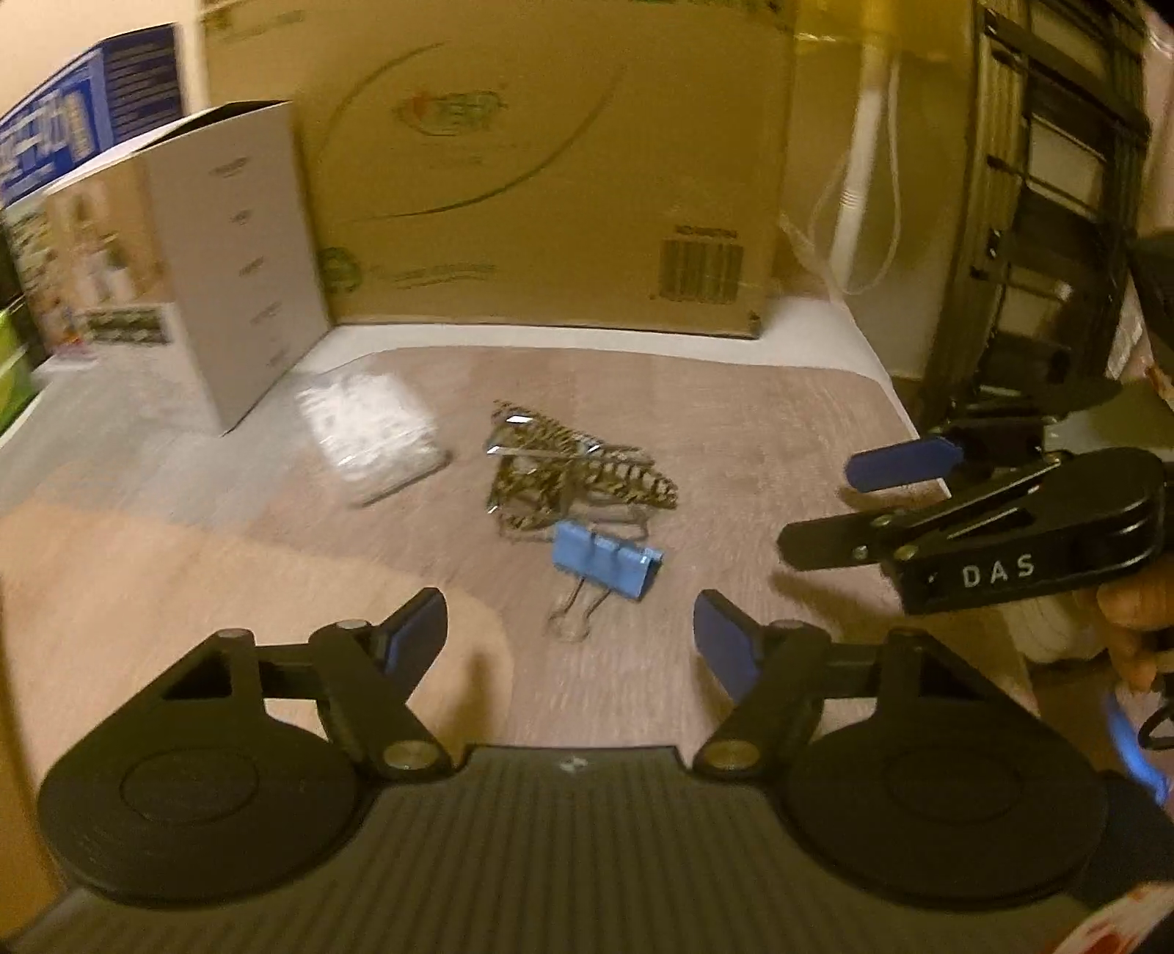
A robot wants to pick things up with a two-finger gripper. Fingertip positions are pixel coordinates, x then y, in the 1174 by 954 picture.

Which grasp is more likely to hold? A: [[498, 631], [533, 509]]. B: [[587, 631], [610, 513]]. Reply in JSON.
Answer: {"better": "B", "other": "misses"}

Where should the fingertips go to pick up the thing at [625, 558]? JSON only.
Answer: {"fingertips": [[600, 611], [612, 531]]}

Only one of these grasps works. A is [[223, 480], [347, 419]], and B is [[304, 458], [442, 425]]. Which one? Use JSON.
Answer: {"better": "B", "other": "finger_hits_object"}

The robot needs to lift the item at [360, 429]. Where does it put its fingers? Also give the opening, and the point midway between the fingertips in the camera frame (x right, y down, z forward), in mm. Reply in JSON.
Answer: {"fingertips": [[304, 470], [434, 410]], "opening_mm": 78, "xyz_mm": [-105, -14, 272]}

